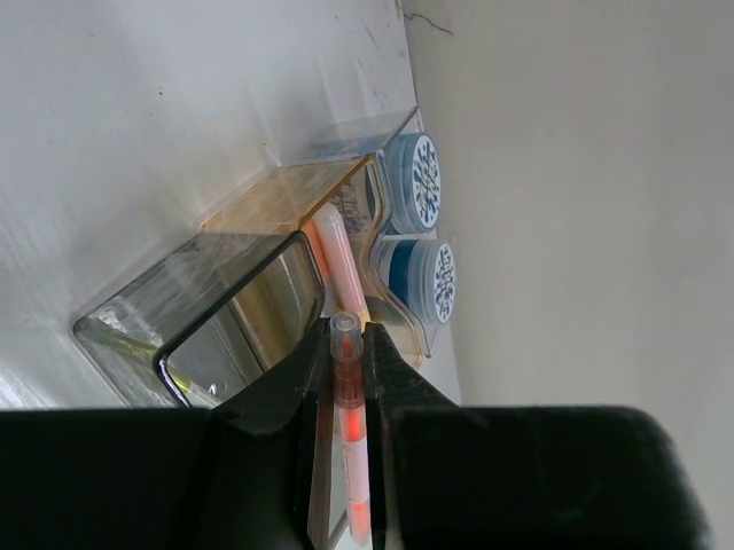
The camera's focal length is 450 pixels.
1. What's the distance from my viewpoint to point (251, 371) in cm? A rough figure will do. Digits only.
26
2. What depth would a depth sensor at the camera report for point (544, 68) in cm? A rough figure will do. Digits only.
41
3. Find which of point (576, 393) and point (179, 73) lies farther from the camera.
point (576, 393)
4. does point (580, 56) sit closer to the lens than point (631, 300) does
Answer yes or no.
yes
5. the depth at point (685, 47) in cm? A rough figure will do. Digits only.
36
6. how far apart point (580, 56) and point (576, 393)
Give it in cm. A rough figure will do. Digits only.
41
